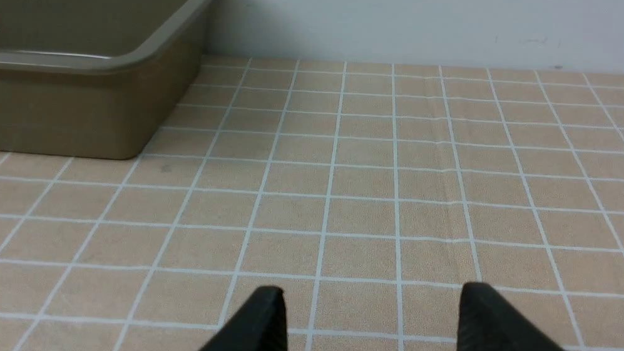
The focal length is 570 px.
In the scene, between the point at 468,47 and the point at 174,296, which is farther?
the point at 468,47

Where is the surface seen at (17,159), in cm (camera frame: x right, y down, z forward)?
(-21.5, -1.1, 43.7)

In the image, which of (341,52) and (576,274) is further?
(341,52)

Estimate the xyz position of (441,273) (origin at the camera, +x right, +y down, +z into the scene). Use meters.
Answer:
(0.078, 0.059, 0.337)

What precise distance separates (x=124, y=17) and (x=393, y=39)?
0.261 metres

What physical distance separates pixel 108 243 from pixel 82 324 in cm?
6.3

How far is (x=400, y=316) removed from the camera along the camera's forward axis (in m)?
0.310

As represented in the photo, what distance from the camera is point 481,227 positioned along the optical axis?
1.216 feet

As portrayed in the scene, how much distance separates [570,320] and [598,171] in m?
0.164

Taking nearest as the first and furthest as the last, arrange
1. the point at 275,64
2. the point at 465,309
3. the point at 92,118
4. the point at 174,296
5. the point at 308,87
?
the point at 465,309 < the point at 174,296 < the point at 92,118 < the point at 308,87 < the point at 275,64

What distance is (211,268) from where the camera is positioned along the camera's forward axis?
13.47 inches

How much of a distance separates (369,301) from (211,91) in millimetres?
287

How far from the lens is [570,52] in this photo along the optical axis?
56.0cm

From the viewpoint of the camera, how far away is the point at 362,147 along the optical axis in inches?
17.77

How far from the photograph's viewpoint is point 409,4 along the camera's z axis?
1.803 ft

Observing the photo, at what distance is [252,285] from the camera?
1.086ft

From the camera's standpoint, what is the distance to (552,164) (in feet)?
1.417

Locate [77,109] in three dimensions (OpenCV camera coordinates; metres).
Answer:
(-0.157, -0.045, 0.397)

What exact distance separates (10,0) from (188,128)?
0.247m

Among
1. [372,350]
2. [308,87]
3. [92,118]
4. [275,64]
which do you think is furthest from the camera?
[275,64]

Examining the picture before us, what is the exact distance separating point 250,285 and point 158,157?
0.511 feet

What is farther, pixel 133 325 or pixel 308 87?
pixel 308 87

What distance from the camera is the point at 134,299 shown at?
12.72 inches
